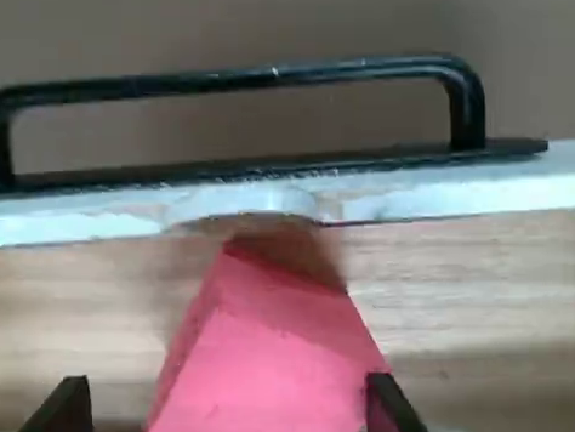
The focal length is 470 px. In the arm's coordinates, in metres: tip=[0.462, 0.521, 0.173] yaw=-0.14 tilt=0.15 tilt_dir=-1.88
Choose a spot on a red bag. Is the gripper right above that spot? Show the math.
Red bag: at (265, 381)
Going straight down, the gripper lands at: (233, 376)
Offset right in the image ≈ 0.011 m
Offset up in the image ≈ 0.011 m
Image right, in the arm's axes = (cos(yaw), sin(yaw)) = (cos(-0.14), sin(-0.14)) = (0.990, -0.140)
Image up, in the arm's axes = (-sin(yaw), cos(yaw)) = (0.140, 0.990)
Move = offset right · image right + offset up · image up = 0.011 · (0.990, -0.140) + 0.011 · (0.140, 0.990) = (0.012, 0.009) m
New position = tip + move = (0.462, 0.521) + (0.012, 0.009) = (0.474, 0.530) m
Distance to move = √(0.012² + 0.009²) = 0.015 m
Lined up (within 0.02 m)? 0.015 < 0.02, so yes
